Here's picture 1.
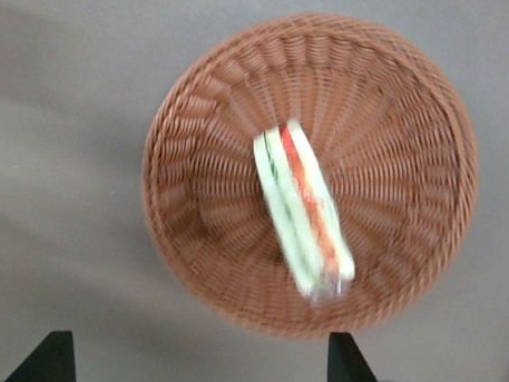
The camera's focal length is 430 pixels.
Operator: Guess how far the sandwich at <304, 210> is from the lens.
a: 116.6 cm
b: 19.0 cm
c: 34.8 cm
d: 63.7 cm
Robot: c
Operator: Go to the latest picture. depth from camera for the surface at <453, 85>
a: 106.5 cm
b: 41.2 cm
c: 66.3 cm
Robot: b
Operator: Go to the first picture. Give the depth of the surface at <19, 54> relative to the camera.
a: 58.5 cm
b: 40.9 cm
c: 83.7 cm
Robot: b
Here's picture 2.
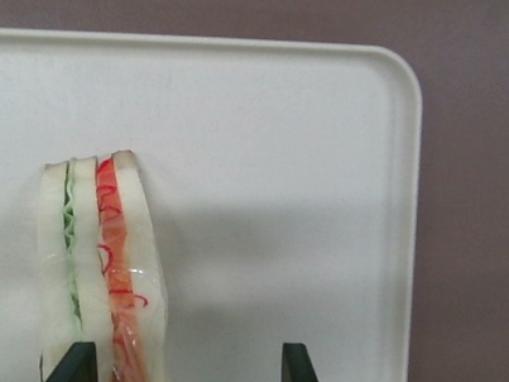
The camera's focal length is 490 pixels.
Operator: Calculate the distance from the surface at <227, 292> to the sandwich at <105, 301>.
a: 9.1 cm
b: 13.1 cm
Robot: a
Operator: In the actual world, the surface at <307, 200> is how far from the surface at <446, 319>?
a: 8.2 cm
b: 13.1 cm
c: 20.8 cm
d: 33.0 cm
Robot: b
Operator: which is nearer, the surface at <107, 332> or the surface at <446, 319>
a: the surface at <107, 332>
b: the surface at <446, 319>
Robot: a
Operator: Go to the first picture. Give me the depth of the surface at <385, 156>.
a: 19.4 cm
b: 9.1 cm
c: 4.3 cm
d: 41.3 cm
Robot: d
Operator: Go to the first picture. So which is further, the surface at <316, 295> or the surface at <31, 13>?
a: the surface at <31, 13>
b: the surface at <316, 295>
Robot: a
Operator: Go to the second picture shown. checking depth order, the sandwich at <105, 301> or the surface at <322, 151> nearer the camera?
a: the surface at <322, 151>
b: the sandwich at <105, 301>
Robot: b
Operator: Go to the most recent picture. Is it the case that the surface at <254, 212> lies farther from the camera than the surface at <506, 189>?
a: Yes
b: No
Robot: b
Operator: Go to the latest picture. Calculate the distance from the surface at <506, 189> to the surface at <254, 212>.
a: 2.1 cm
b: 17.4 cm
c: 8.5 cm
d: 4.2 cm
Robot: b
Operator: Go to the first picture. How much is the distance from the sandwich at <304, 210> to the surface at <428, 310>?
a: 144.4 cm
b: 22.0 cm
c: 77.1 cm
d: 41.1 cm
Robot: b
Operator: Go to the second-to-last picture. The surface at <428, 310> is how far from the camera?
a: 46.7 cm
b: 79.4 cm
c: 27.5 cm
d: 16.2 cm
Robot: a
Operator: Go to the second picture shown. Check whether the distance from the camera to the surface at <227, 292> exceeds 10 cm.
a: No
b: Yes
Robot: b
